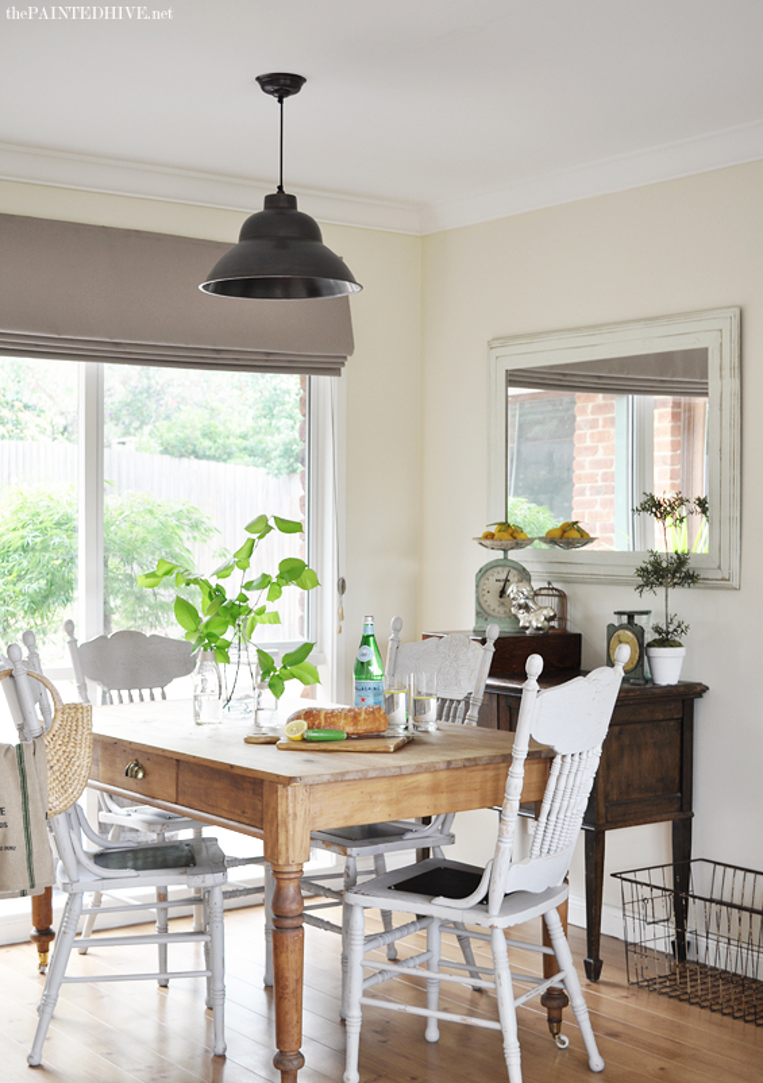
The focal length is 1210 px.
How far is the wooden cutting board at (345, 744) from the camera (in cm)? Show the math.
Opposite edges: (276, 746), (410, 741)
Real size ≈ 32.9 cm
Apparent size = √((410 − 276)² + (746 − 741)²) = 134 px
Distance from the camera = focal length × real size / apparent size = 1210 × 32.9 / 134 = 297.1 cm
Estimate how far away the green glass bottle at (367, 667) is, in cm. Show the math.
Opposite edges: (369, 615), (369, 705)
Real size ≈ 24.3 cm
Apparent size = 705 − 615 = 90 px
Distance from the camera = focal length × real size / apparent size = 1210 × 24.3 / 90 = 326.7 cm
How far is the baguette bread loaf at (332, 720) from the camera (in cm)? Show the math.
Opposite edges: (287, 722), (387, 720)
Real size ≈ 25.8 cm
Apparent size = √((387 − 287)² + (722 − 720)²) = 100 px
Distance from the camera = focal length × real size / apparent size = 1210 × 25.8 / 100 = 312.2 cm
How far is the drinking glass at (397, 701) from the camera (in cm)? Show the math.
Opposite edges: (394, 676), (394, 734)
Real size ≈ 15.2 cm
Apparent size = 734 − 676 = 58 px
Distance from the camera = focal length × real size / apparent size = 1210 × 15.2 / 58 = 317.1 cm
